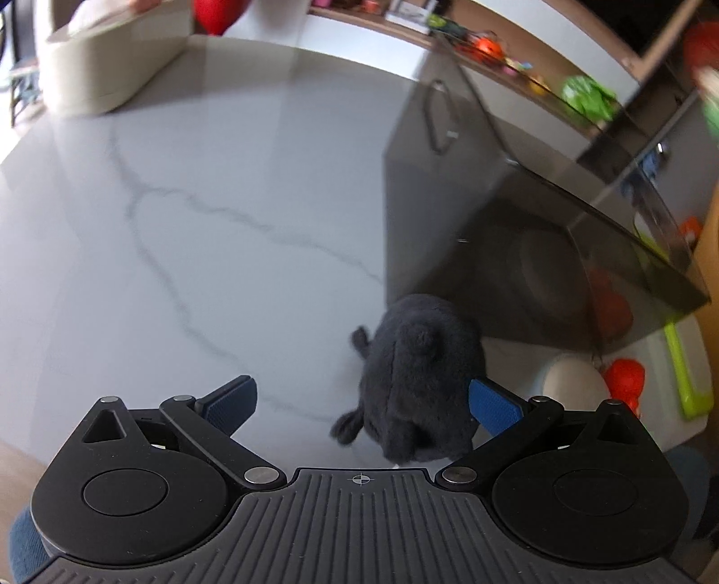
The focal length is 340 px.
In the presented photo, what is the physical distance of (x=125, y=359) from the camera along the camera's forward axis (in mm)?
157

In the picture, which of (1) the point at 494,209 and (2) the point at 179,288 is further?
(2) the point at 179,288

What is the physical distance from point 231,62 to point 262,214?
28.1cm

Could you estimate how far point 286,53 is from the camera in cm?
38.7

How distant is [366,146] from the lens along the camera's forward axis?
1.039ft

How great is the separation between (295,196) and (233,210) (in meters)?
0.051

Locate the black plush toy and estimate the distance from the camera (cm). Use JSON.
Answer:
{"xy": [418, 377], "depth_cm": 13.5}

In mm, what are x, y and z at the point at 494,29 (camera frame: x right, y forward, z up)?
(717, 1237, 1398)

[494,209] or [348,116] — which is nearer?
[494,209]

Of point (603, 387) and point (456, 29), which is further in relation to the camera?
point (456, 29)

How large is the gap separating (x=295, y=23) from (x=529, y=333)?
1537 millimetres

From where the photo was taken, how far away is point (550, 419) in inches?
3.02

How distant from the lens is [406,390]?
134mm

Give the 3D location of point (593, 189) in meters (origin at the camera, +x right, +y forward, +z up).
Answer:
(0.283, 0.317, 0.129)

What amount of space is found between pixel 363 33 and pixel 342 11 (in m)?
0.146

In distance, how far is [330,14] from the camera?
1056mm

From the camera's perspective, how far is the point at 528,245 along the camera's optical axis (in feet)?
0.469

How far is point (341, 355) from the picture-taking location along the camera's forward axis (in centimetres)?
20.4
